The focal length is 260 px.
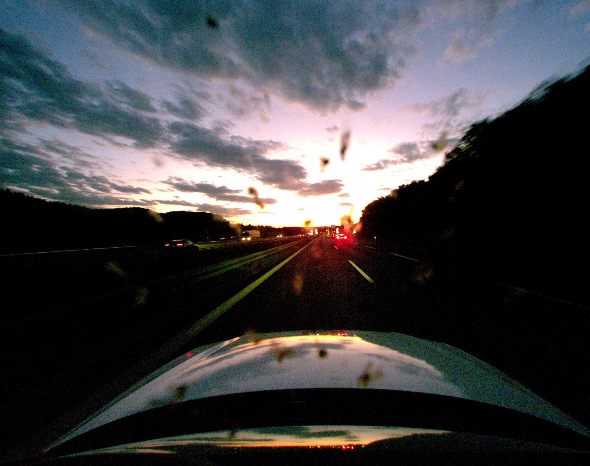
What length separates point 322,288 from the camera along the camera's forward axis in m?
7.14

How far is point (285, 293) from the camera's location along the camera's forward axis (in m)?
6.68

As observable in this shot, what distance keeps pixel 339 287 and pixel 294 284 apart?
53.4 inches

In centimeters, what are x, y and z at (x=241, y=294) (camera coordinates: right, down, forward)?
(-135, 157, 672)

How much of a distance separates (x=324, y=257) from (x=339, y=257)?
3.05 ft

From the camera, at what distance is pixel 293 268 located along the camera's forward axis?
38.3 ft

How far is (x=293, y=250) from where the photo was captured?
2393cm

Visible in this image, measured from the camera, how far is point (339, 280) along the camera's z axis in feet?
27.4

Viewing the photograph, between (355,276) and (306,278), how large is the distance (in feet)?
5.62

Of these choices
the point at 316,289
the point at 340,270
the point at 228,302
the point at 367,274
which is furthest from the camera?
the point at 340,270

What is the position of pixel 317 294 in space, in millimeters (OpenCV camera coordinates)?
(577, 1537, 6379)

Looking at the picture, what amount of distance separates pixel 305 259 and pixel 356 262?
327cm

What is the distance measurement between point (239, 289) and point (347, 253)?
13.2 metres

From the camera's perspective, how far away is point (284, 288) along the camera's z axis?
23.9 feet

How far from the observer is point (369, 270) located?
10.2 m

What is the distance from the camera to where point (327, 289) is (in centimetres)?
696

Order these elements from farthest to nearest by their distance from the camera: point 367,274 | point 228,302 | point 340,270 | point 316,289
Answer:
point 340,270
point 367,274
point 316,289
point 228,302

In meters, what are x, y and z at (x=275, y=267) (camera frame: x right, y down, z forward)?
(-0.86, 1.60, 12.05)

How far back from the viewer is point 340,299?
583 cm

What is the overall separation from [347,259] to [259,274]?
632 cm

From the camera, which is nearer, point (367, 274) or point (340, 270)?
point (367, 274)

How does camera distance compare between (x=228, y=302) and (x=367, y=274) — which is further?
(x=367, y=274)
